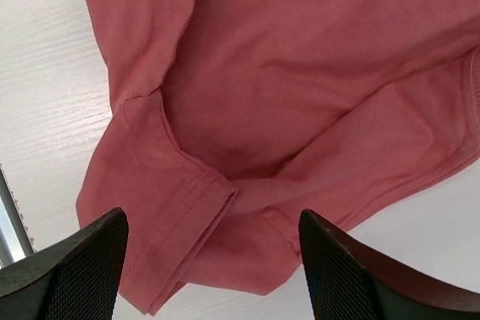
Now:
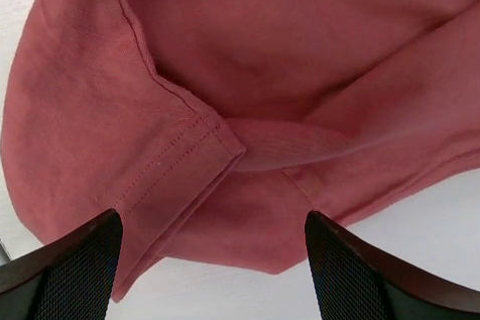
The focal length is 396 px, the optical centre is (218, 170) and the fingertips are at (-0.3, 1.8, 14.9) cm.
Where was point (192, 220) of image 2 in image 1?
[205, 249]
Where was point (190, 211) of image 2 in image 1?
[203, 239]
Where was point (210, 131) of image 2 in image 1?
[214, 180]
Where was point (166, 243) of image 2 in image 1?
[188, 267]
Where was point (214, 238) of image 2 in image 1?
[220, 265]
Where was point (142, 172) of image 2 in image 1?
[172, 213]
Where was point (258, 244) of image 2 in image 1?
[250, 270]
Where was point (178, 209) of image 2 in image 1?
[196, 237]
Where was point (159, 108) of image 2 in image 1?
[181, 170]
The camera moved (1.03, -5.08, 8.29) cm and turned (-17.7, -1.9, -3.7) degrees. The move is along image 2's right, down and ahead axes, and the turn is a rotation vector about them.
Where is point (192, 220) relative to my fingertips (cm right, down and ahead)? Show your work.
Match in image 1: (205, 249)
Lens distortion: small
Without the rotation = (205, 249) rotated by (17.7, 1.9, 3.7) degrees = (217, 125)
Disparity in y = 125 - 220 = -95 px
Pixels from centre = 125 - 170 = -45 px
Depth = (focal length * move down - pixels from centre * move ahead) / disparity = (396 * (-5.08) - (-45) * 8.29) / (-95) = (-2011.68 - (-373.05)) / (-95) = -1638.63 / (-95) = 17.2 cm
Right of the camera = (x - centre x) * depth / focal length = (192 - 218) * 17.2 / 396 = -1.1 cm
Down from the camera = (y - centre y) * depth / focal length = (220 - 170) * 17.2 / 396 = 2.2 cm
From the fingertips = (right, down, depth) - fingertips = (-1.1, 2.2, 17.2) - (-0.3, 1.8, 14.9) = (-0.8, 0.4, 2.3) cm
Is that point where the fingertips would close? no
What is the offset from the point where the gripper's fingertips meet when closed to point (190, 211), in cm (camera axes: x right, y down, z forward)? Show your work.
Match in image 1: (203, 239)
Lens distortion: small
Without the rotation = (203, 239) rotated by (17.7, 1.9, 3.7) degrees = (216, 115)
Disparity in y = 115 - 211 = -96 px
Pixels from centre = 115 - 170 = -55 px
Depth = (focal length * move down - pixels from centre * move ahead) / disparity = (396 * (-5.08) - (-55) * 8.29) / (-96) = (-2011.68 - (-455.95)) / (-96) = -1555.73 / (-96) = 16.2 cm
Right of the camera = (x - centre x) * depth / focal length = (190 - 218) * 16.2 / 396 = -1.1 cm
Down from the camera = (y - centre y) * depth / focal length = (211 - 170) * 16.2 / 396 = 1.7 cm
From the fingertips = (right, down, depth) - fingertips = (-1.1, 1.7, 16.2) - (-0.3, 1.8, 14.9) = (-0.8, -0.1, 1.3) cm
Is that point where the fingertips would close? maybe
